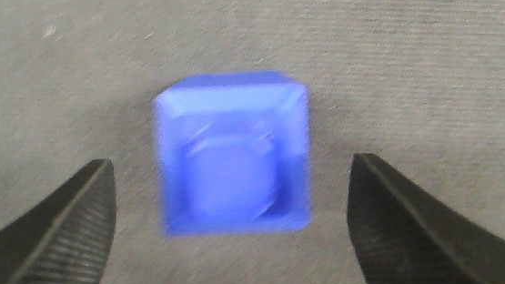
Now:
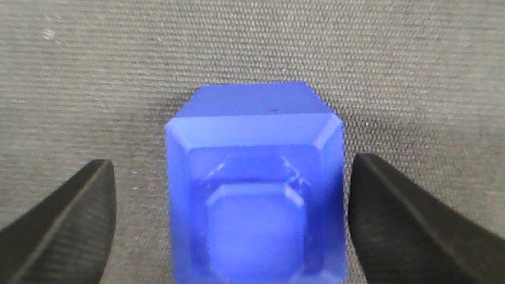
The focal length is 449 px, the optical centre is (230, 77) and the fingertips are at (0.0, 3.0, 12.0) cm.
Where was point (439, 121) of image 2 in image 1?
[395, 104]
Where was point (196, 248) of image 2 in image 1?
[182, 199]
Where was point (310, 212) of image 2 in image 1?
[279, 163]
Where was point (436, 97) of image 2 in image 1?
[392, 83]
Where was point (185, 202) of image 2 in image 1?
[174, 159]
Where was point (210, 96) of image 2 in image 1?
[196, 79]
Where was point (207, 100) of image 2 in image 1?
[193, 80]
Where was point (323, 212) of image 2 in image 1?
[291, 163]
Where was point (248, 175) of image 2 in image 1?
[228, 133]
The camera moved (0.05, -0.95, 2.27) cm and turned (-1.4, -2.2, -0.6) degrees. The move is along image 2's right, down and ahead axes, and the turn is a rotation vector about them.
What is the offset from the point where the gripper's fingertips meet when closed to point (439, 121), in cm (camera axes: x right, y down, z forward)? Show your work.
Match in image 1: (395, 104)
Lens distortion: small
Without the rotation = (395, 104) rotated by (1.4, 2.2, 0.6) degrees = (414, 95)
Disparity in y = 95 - 121 = -26 px
Pixels from centre = 95 - 77 = 18 px
Depth = (focal length * move down - pixels from centre * move ahead) / disparity = (449 * (-0.95) - 18 * 2.27) / (-26) = (-426.55 - 40.86) / (-26) = -467.41 / (-26) = 18.0 cm
Right of the camera = (x - centre x) * depth / focal length = (439 - 230) * 18.0 / 449 = 8.4 cm
Down from the camera = (y - centre y) * depth / focal length = (121 - 77) * 18.0 / 449 = 1.8 cm
From the fingertips = (right, down, depth) - fingertips = (8.4, 1.8, 18.0) - (0.0, 3.0, 12.0) = (8.4, -1.2, 6.0) cm
Is that point where the fingertips would close? no
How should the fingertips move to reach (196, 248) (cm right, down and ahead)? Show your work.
Match in image 1: (182, 199)
Lens distortion: small
Without the rotation = (182, 199) rotated by (1.4, 2.2, 0.6) degrees = (198, 186)
Disparity in y = 186 - 248 = -62 px
Pixels from centre = 186 - 77 = 109 px
Depth = (focal length * move down - pixels from centre * move ahead) / disparity = (449 * (-0.95) - 109 * 2.27) / (-62) = (-426.55 - 247.43) / (-62) = -673.98 / (-62) = 10.9 cm
Right of the camera = (x - centre x) * depth / focal length = (196 - 230) * 10.9 / 449 = -0.8 cm
Down from the camera = (y - centre y) * depth / focal length = (248 - 77) * 10.9 / 449 = 4.2 cm
From the fingertips = (right, down, depth) - fingertips = (-0.8, 4.2, 10.9) - (0.0, 3.0, 12.0) = (-0.8, 1.2, -1.1) cm
Is that point where the fingertips would close? yes
